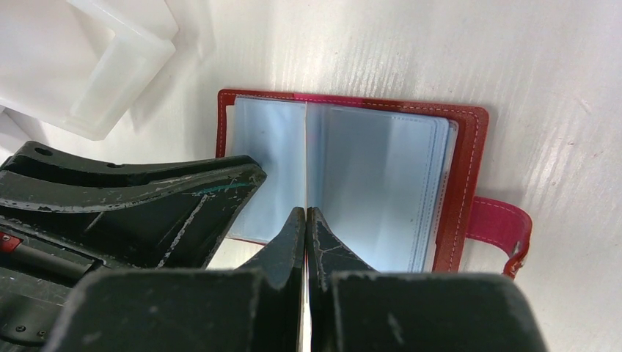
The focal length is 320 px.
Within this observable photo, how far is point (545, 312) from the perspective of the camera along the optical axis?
0.15 meters

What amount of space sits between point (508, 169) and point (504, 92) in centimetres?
3.4

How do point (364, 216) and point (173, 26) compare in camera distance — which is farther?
point (173, 26)

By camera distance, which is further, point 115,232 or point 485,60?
point 115,232

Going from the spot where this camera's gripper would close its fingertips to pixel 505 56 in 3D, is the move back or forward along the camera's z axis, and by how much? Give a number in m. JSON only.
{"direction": "back", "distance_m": 0.019}

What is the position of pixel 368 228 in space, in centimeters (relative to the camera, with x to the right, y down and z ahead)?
(3.3, 2.8, 17.6)

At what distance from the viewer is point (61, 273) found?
0.460ft

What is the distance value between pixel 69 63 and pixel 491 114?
29.9cm

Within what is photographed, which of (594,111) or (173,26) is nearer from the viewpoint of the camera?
(594,111)

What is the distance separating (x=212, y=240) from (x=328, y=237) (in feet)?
0.34

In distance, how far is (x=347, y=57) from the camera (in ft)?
0.54

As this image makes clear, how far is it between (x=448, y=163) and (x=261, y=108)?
0.11 meters

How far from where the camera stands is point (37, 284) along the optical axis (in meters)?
0.13

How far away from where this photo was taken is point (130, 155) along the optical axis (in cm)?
28.5

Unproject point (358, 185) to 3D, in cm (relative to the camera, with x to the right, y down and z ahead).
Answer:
(2.7, 0.4, 17.3)

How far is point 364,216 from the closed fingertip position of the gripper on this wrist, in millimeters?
41

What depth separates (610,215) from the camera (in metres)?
0.13

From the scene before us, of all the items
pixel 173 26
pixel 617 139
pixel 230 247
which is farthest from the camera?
pixel 230 247

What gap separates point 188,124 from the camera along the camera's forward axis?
0.778 feet

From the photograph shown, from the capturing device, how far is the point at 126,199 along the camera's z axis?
0.490 feet

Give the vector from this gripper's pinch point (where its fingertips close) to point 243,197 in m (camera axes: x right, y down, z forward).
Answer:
(-0.037, -0.005, 0.040)

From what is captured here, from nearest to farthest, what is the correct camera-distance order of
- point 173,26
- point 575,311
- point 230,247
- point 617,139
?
point 617,139, point 575,311, point 173,26, point 230,247

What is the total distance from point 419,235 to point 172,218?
0.429 ft

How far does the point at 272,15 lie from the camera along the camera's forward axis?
0.18m

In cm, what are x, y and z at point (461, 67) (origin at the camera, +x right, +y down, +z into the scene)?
(6.8, -4.8, 14.0)

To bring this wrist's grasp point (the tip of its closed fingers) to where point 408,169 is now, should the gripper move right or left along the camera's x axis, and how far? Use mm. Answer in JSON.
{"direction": "right", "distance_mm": 51}

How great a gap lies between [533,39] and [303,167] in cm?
12.1
